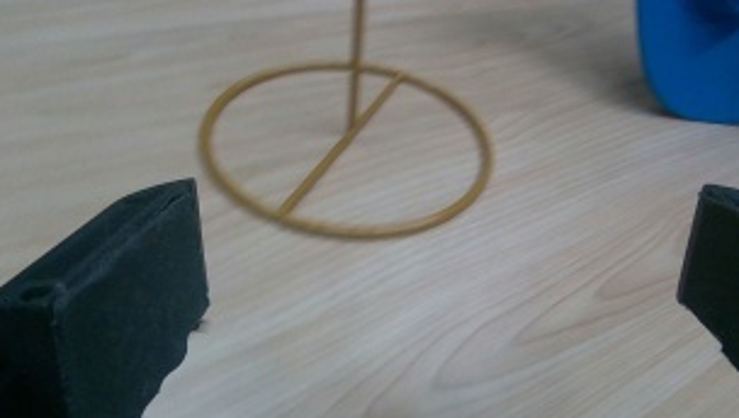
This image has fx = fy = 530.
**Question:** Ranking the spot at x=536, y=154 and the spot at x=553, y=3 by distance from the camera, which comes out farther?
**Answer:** The spot at x=553, y=3 lies farther out.

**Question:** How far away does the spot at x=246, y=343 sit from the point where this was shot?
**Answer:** The depth is 199 millimeters.

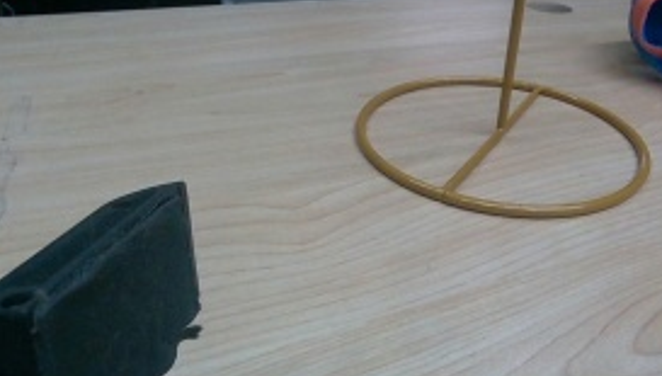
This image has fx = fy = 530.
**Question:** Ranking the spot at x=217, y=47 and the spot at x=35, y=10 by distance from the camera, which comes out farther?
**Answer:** The spot at x=35, y=10 lies farther out.

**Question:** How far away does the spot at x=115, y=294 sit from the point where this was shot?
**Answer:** The depth is 71 millimeters.

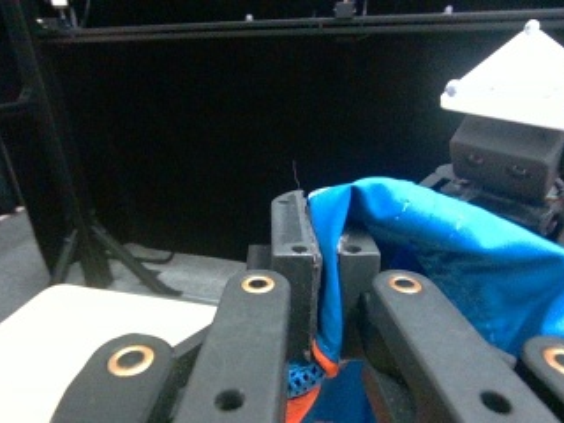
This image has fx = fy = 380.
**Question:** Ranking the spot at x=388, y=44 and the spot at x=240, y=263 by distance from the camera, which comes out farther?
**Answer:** The spot at x=240, y=263 lies farther out.

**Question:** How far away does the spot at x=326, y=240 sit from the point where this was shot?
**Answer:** The depth is 88 millimeters.

